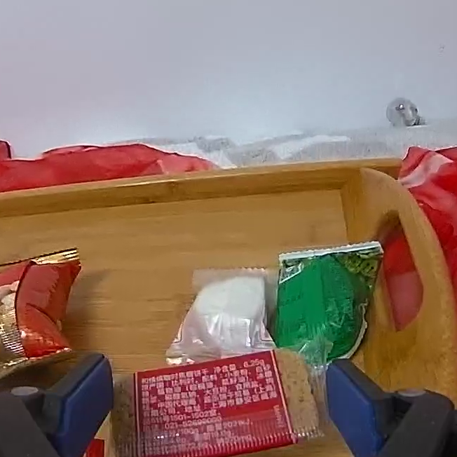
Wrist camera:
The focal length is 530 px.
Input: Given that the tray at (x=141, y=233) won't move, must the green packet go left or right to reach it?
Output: left
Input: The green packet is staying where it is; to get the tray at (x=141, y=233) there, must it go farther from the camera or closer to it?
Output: closer
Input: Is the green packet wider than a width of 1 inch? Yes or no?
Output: yes
